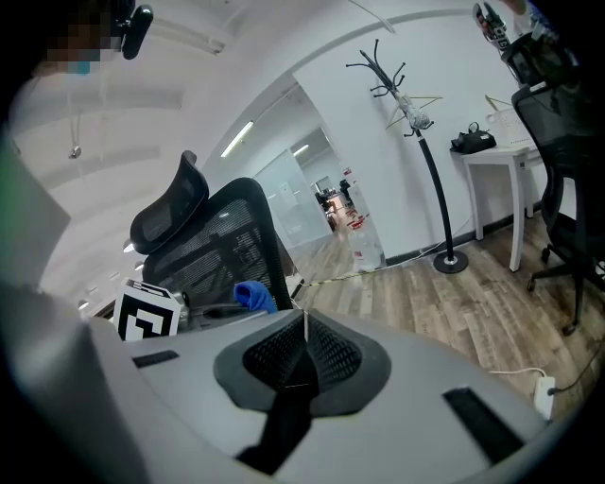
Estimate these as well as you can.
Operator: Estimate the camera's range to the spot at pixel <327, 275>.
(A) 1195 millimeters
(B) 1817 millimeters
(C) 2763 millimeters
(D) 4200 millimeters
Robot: (B)
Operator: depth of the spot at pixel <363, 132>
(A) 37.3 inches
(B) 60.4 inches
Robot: (A)
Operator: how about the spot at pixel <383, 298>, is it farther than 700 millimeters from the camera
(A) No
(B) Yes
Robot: (B)
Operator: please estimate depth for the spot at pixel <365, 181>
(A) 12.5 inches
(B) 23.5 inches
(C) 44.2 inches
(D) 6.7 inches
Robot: (C)
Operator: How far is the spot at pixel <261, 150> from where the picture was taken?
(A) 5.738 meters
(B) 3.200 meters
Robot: (B)
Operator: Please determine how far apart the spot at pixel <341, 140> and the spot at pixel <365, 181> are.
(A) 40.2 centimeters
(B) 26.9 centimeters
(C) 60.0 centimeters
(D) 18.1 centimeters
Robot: (A)
